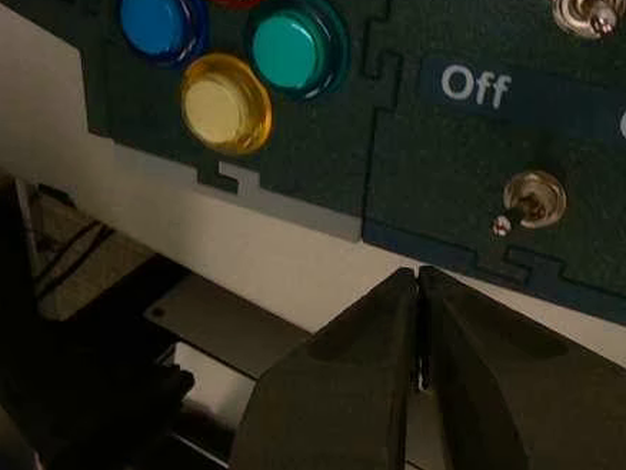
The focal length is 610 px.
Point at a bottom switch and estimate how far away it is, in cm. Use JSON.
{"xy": [533, 203], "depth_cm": 16.6}
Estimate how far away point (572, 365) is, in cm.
8.5
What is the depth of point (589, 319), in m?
0.229
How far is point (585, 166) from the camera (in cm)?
16.1
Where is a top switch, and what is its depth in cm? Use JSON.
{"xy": [593, 2], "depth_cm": 14.4}
